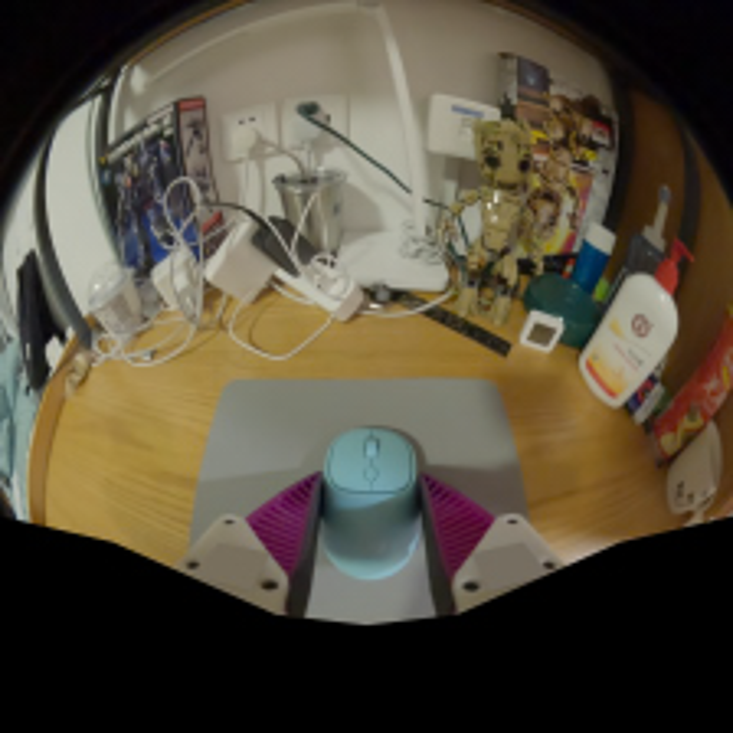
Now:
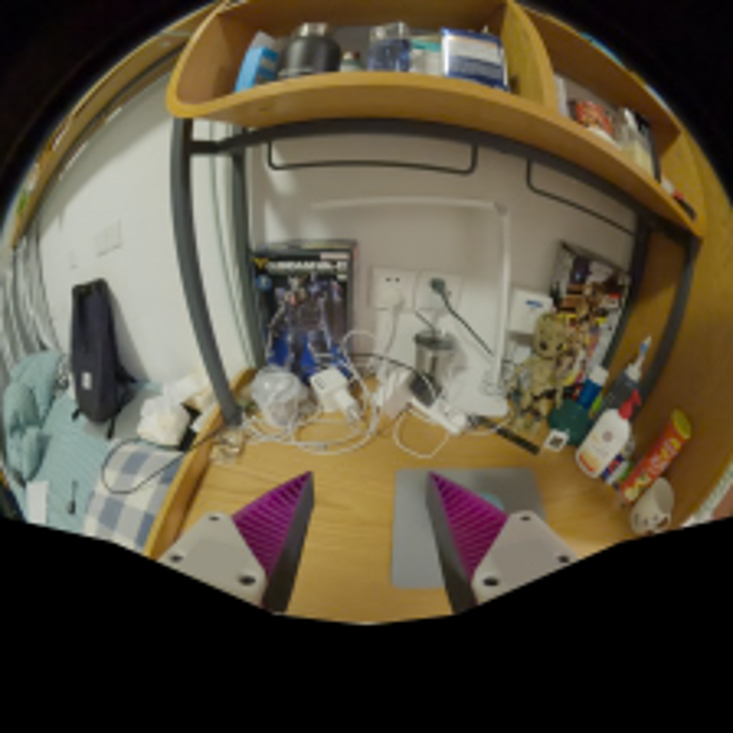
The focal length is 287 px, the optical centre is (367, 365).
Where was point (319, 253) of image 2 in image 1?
[147, 119]
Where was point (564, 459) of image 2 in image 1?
[560, 369]
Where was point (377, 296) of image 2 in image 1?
[231, 146]
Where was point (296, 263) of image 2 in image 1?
[129, 141]
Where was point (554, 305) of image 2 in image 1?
[504, 117]
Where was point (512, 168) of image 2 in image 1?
out of view
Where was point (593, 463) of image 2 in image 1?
[614, 378]
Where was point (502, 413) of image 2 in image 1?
[437, 285]
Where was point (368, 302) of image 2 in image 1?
[222, 158]
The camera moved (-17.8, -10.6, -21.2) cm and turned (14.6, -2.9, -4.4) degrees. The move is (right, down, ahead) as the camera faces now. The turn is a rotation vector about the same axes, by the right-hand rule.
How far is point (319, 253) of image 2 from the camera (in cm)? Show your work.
In image 1: (147, 119)
Lens distortion: too large to triangulate
Depth by eye ≈ 45.8 cm
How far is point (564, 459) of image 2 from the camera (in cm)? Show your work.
In image 1: (560, 369)
Lens distortion: too large to triangulate
Depth by eye ≈ 45.8 cm
